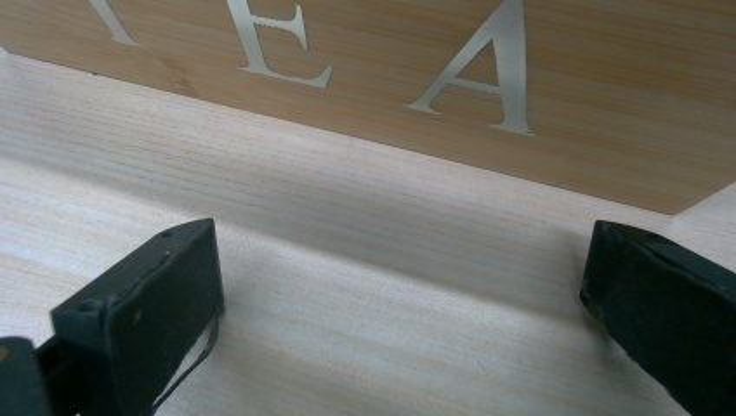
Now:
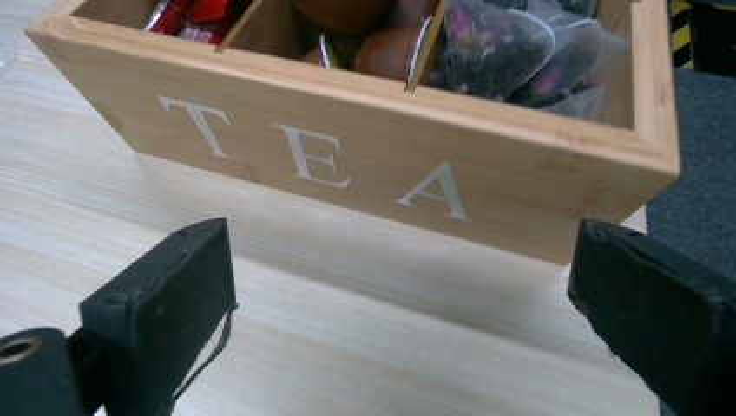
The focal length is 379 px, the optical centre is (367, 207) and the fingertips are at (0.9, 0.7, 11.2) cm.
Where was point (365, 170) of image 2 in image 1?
[358, 40]
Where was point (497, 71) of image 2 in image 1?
out of view
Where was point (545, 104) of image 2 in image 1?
out of view
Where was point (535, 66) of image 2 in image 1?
out of view
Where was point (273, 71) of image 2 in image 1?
out of view
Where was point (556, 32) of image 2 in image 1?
out of view
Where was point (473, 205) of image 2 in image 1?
[546, 100]
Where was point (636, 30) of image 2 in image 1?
out of view
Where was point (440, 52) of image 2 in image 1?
out of view
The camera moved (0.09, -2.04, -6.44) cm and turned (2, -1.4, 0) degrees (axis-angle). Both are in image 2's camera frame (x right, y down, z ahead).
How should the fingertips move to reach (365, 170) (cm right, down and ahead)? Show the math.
Same point in image 1: (358, 40)
Lens distortion: small
Without the rotation = (358, 40) rotated by (-2, 1.4, 0) degrees = (367, 56)
Parallax in y = 56 - 170 = -114 px
Pixels from centre = 56 - 207 = -151 px
Depth = (focal length · move down - pixels from centre · move ahead) / parallax = (379 · (-2.04) - (-151) · (-6.44)) / (-114) = (-773.16 - 972.44) / (-114) = -1745.6 / (-114) = 15.3 cm
Right of the camera = (x - centre x) · depth / focal length = (365 - 367) · 15.3 / 379 = -0.1 cm
Down from the camera = (y - centre y) · depth / focal length = (170 - 207) · 15.3 / 379 = -1.5 cm
From the fingertips = (right, down, depth) - fingertips = (-0.1, -1.5, 15.3) - (0.9, 0.7, 11.2) = (-1.0, -2.2, 4.1) cm
Would the fingertips close on that exact spot? no
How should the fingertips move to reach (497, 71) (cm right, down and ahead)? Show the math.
Same point in image 1: out of view, so can't triangulate
Depth by eye ≈ 14.9 cm
Right of the camera = (x - centre x) · depth / focal length = (497 - 367) · 14.9 / 379 = 5.1 cm
Down from the camera = (y - centre y) · depth / focal length = (71 - 207) · 14.9 / 379 = -5.3 cm
From the fingertips = (right, down, depth) - fingertips = (5.1, -5.3, 14.9) - (0.9, 0.7, 11.2) = (4.2, -6.0, 3.7) cm
Would the fingertips close on that exact spot? no
